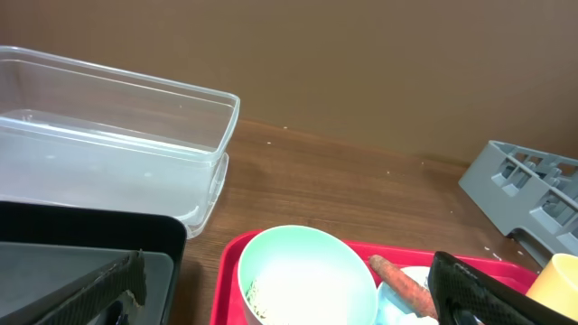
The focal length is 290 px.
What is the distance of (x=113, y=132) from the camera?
43.9 cm

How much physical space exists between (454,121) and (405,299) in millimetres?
487

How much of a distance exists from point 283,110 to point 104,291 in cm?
55.7

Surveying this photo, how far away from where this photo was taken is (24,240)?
25.9cm

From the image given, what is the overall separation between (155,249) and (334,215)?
0.231m

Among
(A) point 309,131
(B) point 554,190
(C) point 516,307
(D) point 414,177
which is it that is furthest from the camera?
(A) point 309,131

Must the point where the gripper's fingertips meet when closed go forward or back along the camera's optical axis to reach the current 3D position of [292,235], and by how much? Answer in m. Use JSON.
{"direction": "forward", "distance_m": 0.200}

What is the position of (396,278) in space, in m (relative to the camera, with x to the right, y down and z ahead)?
(0.102, 0.111, 0.280)

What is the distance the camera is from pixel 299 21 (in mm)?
526

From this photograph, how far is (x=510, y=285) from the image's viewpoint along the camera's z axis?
36.5 centimetres

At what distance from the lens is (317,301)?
0.269 m

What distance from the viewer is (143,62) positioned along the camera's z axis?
1.832ft

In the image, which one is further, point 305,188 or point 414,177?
point 414,177

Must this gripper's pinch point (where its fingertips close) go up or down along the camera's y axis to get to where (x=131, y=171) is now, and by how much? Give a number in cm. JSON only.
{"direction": "up", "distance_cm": 2.5}

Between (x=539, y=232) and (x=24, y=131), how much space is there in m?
0.619

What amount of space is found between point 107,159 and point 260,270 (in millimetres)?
177

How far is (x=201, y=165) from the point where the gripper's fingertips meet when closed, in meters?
0.193

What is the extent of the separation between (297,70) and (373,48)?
14.9 centimetres

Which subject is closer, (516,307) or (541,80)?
(516,307)

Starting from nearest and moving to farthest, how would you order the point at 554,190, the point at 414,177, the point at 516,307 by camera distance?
the point at 516,307
the point at 554,190
the point at 414,177

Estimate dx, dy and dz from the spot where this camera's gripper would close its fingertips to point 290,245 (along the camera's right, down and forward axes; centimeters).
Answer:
(0.2, 4.9, 20.2)

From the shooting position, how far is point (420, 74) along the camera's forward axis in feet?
1.898

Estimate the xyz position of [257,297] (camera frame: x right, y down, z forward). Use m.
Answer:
(-0.028, 0.119, 0.259)

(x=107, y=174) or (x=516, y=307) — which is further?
(x=107, y=174)

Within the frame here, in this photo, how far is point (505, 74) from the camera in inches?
22.92

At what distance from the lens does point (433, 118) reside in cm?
62.8

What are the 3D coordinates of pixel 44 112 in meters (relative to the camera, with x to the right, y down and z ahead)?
(-0.365, -0.076, 0.432)
